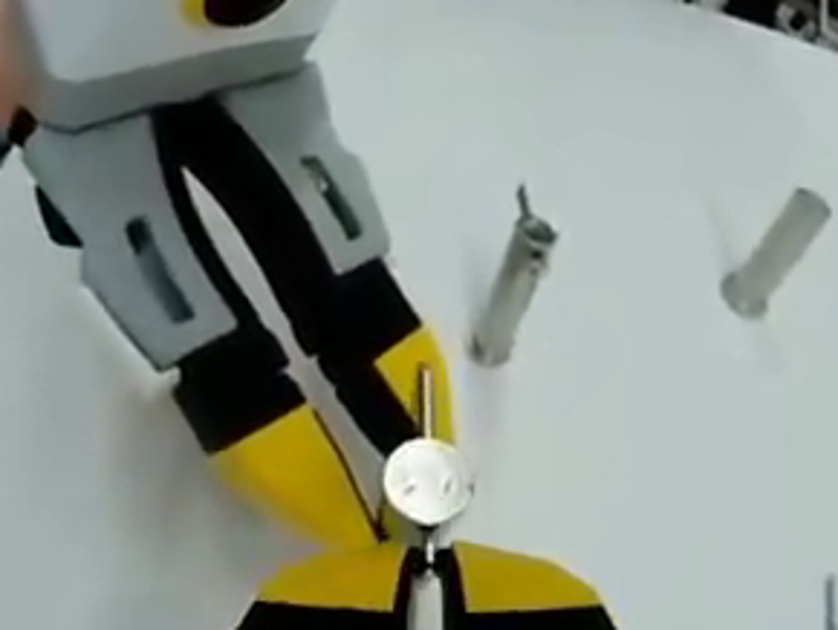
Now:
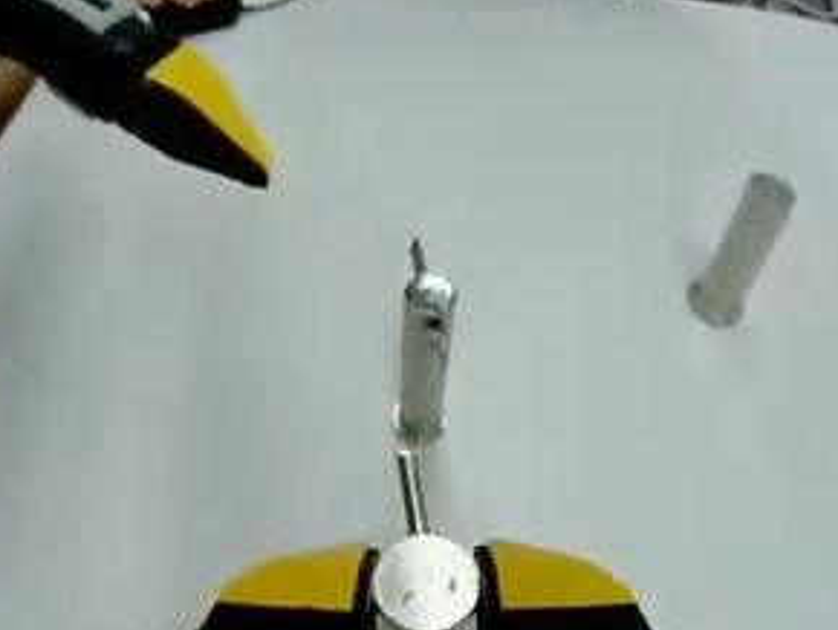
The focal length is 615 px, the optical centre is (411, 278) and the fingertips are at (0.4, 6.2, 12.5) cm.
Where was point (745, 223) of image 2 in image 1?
[784, 230]
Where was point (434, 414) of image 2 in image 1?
[506, 341]
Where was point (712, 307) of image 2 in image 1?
[741, 298]
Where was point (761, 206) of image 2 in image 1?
[801, 218]
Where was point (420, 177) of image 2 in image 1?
[494, 135]
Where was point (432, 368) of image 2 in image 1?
[518, 297]
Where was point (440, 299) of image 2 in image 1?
[548, 235]
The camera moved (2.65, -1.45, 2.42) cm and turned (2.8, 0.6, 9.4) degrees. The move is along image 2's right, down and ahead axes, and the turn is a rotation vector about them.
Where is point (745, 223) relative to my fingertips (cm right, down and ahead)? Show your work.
Match in image 1: (784, 230)
Lens distortion: too large to triangulate
Depth by eye ≈ 20.1 cm
Right of the camera ≈ 12.2 cm
Down from the camera ≈ -2.0 cm
Offset = (right, down, depth) − fingertips = (12.2, -2.0, 20.1) − (0.4, 6.2, 12.5) = (11.8, -8.2, 7.6) cm
Between the fingers? no
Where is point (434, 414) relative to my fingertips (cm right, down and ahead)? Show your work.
Match in image 1: (506, 341)
Lens distortion: small
Without the rotation = (506, 341) rotated by (-2.8, -0.6, -9.4) degrees = (511, 355)
Shift in x = 511 − 434 = 77 px
Pixels from centre = 511 − 411 = 100 px
Depth = (focal length × move right − pixels from centre × move ahead) / shift = (615 × 2.65 − 100 × 2.42) / 77 = (1629.75 − 242) / 77 = 1387.75 / 77 = 18.0 cm
Right of the camera = (x − centre x) × depth / focal length = (434 − 411) × 18.0 / 615 = 0.7 cm
Down from the camera = (y − centre y) × depth / focal length = (414 − 278) × 18.0 / 615 = 4.0 cm
Offset = (right, down, depth) − fingertips = (0.7, 4.0, 18.0) − (0.4, 6.2, 12.5) = (0.3, -2.2, 5.5) cm
Between the fingers? no
